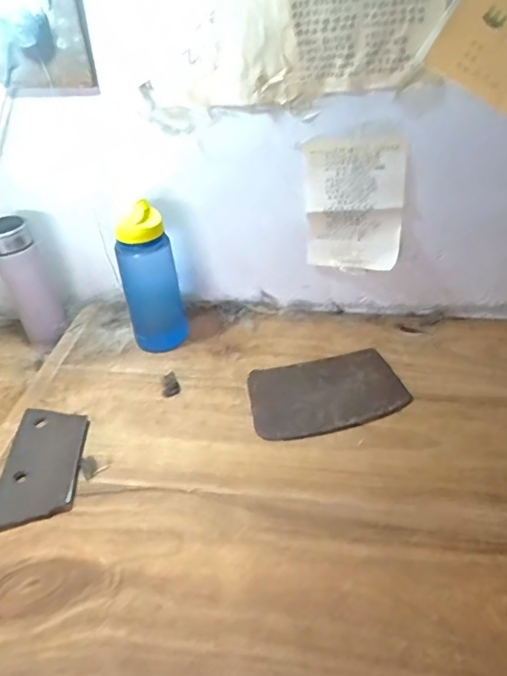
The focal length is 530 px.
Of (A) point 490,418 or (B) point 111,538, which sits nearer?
(B) point 111,538

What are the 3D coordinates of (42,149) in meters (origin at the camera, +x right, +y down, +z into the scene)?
(-0.301, -0.270, 0.753)

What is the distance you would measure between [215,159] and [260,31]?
0.18 m

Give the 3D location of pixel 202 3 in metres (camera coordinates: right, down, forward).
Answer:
(-0.058, -0.381, 0.579)

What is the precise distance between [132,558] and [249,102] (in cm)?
55.0

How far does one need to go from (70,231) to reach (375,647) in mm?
697

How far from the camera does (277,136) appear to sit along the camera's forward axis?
0.68 metres

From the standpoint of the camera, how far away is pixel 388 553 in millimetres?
558

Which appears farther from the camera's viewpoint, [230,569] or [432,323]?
[432,323]

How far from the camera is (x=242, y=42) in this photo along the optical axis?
0.60 metres

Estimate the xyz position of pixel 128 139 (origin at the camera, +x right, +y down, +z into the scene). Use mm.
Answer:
(-172, -276, 723)

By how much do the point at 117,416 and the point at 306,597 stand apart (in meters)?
0.34

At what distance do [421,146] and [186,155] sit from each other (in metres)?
0.32

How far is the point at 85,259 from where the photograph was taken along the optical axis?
87.6 cm

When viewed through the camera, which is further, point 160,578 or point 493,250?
point 493,250

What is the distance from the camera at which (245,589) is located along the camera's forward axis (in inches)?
21.36

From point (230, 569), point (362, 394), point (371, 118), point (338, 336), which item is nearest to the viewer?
point (230, 569)

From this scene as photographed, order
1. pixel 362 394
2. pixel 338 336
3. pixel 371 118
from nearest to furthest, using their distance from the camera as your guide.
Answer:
pixel 371 118
pixel 362 394
pixel 338 336

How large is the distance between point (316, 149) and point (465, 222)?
0.24 meters

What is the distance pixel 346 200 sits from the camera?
28.41 inches

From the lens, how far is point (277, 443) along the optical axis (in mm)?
671

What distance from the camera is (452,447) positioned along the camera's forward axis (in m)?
0.66

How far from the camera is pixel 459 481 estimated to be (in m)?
0.62
